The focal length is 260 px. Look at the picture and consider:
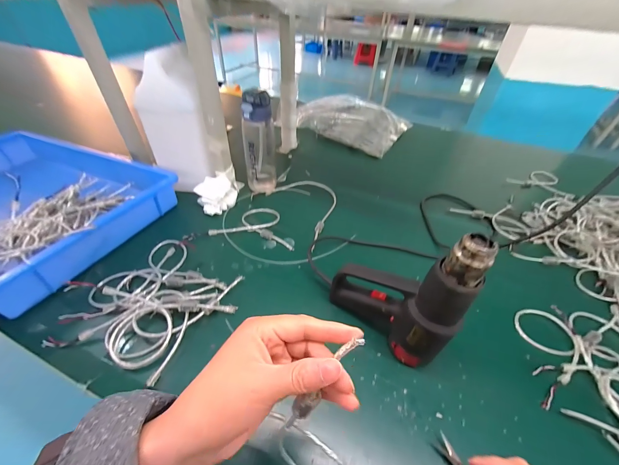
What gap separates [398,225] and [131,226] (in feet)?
1.973

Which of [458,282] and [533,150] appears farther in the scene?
[533,150]

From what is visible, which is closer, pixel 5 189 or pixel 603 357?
pixel 603 357

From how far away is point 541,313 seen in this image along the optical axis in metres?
0.455

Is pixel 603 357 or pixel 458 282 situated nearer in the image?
pixel 458 282

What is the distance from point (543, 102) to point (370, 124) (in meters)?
1.186

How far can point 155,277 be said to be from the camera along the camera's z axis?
1.479 feet

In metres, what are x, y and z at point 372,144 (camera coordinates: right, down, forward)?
(0.208, -0.289, 0.862)

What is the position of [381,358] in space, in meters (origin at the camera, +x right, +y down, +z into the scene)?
(0.110, 0.190, 0.397)

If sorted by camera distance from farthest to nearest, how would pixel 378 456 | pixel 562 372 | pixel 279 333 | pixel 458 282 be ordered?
pixel 562 372 → pixel 378 456 → pixel 458 282 → pixel 279 333

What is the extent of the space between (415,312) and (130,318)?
0.406m

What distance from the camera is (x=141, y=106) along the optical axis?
525 millimetres

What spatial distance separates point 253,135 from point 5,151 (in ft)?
2.169

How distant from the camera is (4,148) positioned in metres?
0.671

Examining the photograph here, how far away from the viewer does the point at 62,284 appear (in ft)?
1.427

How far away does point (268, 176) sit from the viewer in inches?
26.21

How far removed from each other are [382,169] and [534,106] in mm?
1318

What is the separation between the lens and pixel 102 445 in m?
0.162

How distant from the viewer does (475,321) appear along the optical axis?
1.477 ft

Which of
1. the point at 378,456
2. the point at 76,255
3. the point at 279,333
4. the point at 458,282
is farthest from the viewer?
the point at 76,255

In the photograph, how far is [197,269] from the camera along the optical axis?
49.2 centimetres

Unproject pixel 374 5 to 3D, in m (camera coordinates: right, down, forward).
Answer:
(0.080, -0.279, 0.321)

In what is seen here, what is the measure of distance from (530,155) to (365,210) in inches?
61.57
